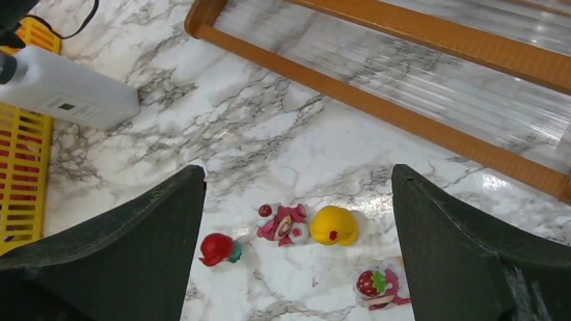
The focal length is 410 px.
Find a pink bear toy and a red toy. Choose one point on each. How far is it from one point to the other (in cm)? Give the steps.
Pink bear toy: at (283, 224), depth ~ 41.1 cm
Red toy: at (219, 247), depth ~ 43.5 cm
Gap in the image plane ~ 7.7 cm
Depth gap = 43.5 - 41.1 = 2.4 cm
Total distance = sqrt(gap in the image plane**2 + depth gap**2) = sqrt(7.7**2 + 2.4**2) = 8.1 cm
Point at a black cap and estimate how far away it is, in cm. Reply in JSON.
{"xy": [0, 72], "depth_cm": 45.0}
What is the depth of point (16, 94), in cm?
47.4
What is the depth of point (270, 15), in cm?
54.5
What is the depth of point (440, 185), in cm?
40.2
